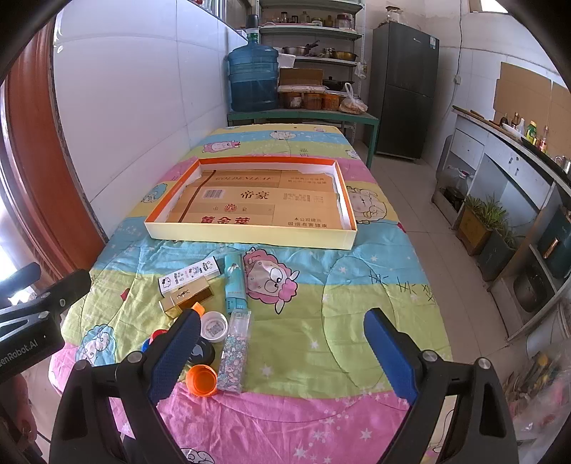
Query: What's the as-the-crow-flies distance from pixel (222,178) to pixel (373,366)?
A: 900 mm B: 411 mm C: 1971 mm
Result: B
Query: distance from camera to pixel (373,366)?
A: 328 mm B: 176 mm
Result: B
Query: depth from camera for pixel (146,264)
A: 263 mm B: 147 mm
Result: A
Query: In this picture, how far from the camera is pixel (195,358)?
A: 366 mm B: 171 mm
Result: B
Query: Which object, pixel (222,178) or pixel (287,222), has more distance to the camera?
A: pixel (287,222) B: pixel (222,178)
Result: B
Query: Is pixel (387,173) set back farther from the camera than pixel (335,347)?
A: Yes B: No
Result: A
Query: Any idea how far pixel (146,264) is from pixel (195,358)?
A: 163 mm B: 103 mm C: 259 mm
Result: A
